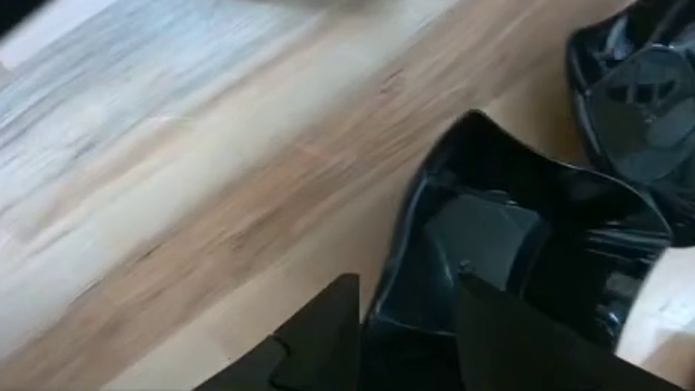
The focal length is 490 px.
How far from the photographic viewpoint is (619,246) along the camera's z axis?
144 mm

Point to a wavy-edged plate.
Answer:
(520,261)

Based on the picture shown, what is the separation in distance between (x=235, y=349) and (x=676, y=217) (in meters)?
0.152

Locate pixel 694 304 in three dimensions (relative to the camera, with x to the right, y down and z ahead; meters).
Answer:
(0.151, 0.047, 0.202)

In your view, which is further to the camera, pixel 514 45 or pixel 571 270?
pixel 514 45

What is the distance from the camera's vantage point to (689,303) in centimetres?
20.1

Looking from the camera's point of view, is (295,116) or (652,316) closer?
(295,116)

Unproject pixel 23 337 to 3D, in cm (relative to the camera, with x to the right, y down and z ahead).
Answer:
(-9.9, 4.4, 14.9)

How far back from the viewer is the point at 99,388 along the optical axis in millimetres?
156

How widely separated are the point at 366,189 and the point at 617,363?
0.107 m

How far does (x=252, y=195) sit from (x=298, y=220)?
17 millimetres

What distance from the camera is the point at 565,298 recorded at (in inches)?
5.77

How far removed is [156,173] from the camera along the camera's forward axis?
0.150 metres

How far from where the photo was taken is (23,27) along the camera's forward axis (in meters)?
0.137

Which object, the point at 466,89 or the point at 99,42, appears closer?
the point at 99,42

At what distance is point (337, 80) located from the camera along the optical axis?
0.512ft

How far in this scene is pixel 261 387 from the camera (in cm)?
5.9
